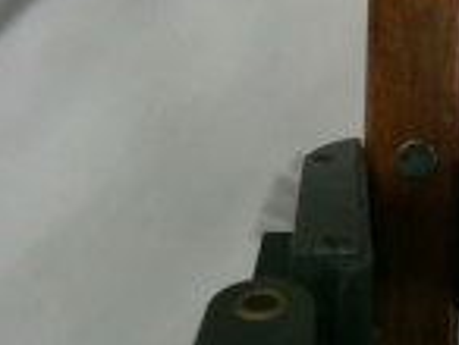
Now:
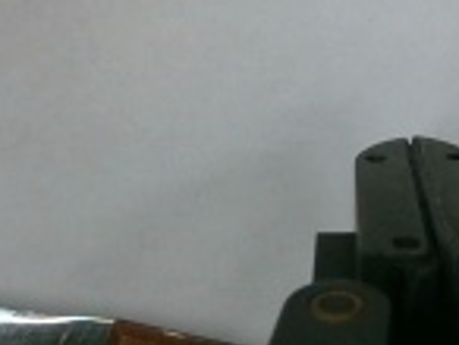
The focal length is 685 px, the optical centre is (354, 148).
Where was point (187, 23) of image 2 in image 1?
out of view
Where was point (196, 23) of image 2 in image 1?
out of view
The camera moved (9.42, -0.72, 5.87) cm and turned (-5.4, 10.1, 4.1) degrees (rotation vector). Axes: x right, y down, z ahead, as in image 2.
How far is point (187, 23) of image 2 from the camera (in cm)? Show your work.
Same point in image 1: out of view, so can't triangulate
Estimated depth ≈ 12.4 cm
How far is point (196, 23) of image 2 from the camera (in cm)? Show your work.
Same point in image 1: out of view, so can't triangulate
Estimated depth ≈ 12.4 cm
